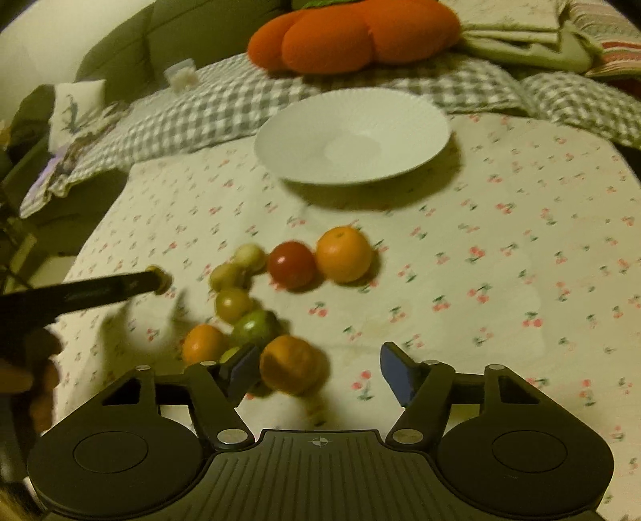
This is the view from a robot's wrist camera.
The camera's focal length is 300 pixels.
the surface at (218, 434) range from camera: 6 cm
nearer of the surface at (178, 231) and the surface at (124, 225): the surface at (178, 231)
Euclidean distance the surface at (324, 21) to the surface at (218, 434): 44 cm
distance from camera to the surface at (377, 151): 30 cm
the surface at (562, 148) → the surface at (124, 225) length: 59 cm
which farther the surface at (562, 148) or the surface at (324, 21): the surface at (324, 21)
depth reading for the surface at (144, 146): 45 cm
